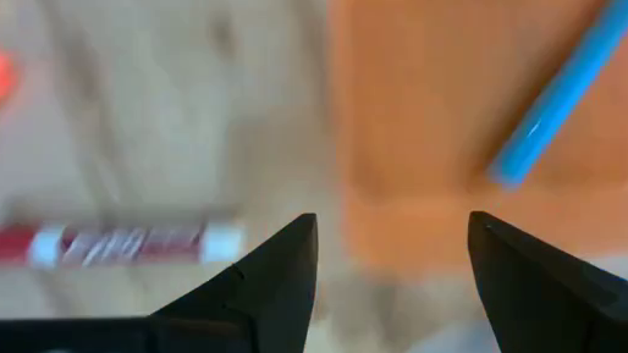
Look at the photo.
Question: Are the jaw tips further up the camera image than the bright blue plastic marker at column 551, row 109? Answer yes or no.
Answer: no

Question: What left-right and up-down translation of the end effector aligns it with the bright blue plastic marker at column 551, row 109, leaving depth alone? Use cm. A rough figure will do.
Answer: right: 8 cm, up: 1 cm

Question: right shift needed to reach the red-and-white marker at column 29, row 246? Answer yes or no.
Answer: no

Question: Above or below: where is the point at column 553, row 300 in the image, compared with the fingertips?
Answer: below

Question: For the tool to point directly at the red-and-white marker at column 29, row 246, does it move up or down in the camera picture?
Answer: down

